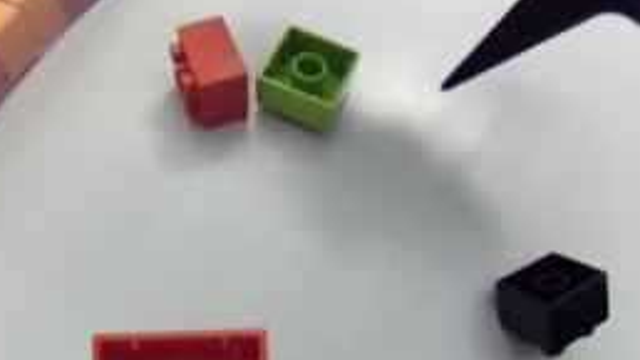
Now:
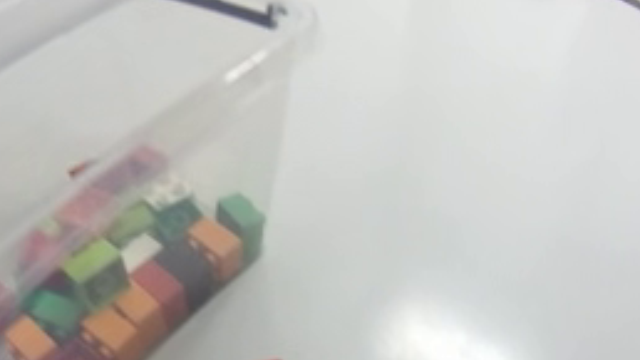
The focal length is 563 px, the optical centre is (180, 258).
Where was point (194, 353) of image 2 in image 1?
[106, 37]
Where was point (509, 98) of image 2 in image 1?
out of view
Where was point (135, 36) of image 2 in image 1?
out of view
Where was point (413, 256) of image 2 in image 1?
out of view
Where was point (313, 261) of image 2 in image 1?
out of view
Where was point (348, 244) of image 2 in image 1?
out of view
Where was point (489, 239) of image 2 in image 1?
out of view
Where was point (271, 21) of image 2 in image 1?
out of view
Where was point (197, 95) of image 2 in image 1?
out of view
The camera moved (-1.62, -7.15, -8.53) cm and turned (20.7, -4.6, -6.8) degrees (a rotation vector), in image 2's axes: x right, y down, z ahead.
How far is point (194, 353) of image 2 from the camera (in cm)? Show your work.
Match in image 1: (106, 37)
Lens distortion: too large to triangulate
Depth ≈ 35.4 cm
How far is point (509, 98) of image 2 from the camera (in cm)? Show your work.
Match in image 1: out of view, so can't triangulate
Depth ≈ 48.2 cm
